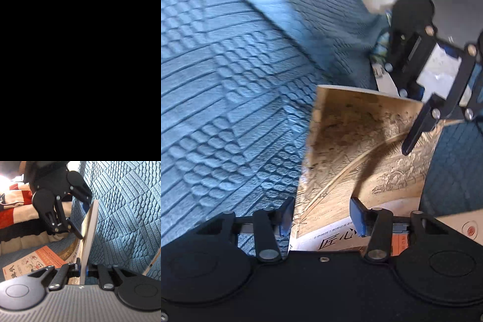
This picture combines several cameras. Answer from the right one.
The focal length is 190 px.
Q: depth from camera for the surface at (189, 84)
(A) 0.14m
(B) 0.10m
A: A
Q: Tell me which of the surface at (473, 203) and the surface at (377, 215) sits nearer to the lens.
(A) the surface at (377, 215)
(B) the surface at (473, 203)
A: A
Q: Work out how much farther the surface at (447, 133) lies from the camera than the surface at (271, 239) does.
(A) 0.17m
(B) 0.09m
A: A
Q: The surface at (454, 195) is how far from the camera?
(A) 0.10m
(B) 0.21m
A: B
Q: At what distance from the camera does the surface at (373, 250) appear?
(A) 0.02m
(B) 0.03m
(C) 0.06m
(D) 0.01m
A: C
